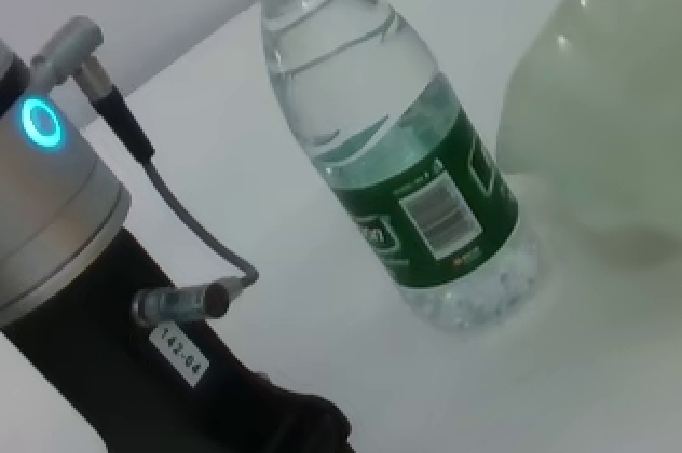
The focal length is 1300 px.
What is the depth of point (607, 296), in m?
0.497
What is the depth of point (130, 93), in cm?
89.5
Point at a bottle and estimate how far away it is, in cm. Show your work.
Position in the image: (367, 102)
Endpoints: (311, 161), (440, 74)
Size in the image = √((440 − 311)² + (161 − 74)²) = 156 px
True size ≈ 5.7 cm
Distance from the camera = focal length × true size ÷ size in the image = 1300 × 5.7 ÷ 156 = 47.5 cm
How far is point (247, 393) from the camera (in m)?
0.381
